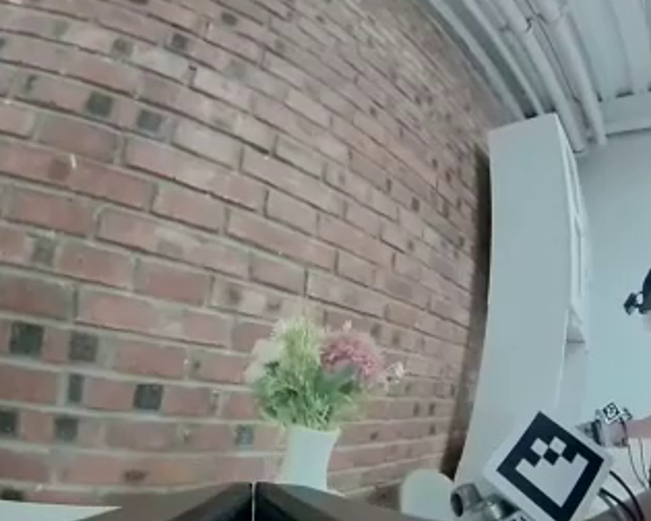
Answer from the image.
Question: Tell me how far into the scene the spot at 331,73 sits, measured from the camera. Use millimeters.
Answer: 749 mm

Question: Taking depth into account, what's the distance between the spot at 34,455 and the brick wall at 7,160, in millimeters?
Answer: 418 mm

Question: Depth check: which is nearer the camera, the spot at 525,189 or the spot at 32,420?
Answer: The spot at 32,420

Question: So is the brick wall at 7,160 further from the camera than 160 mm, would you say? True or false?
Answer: True

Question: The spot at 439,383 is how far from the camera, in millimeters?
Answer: 937 mm

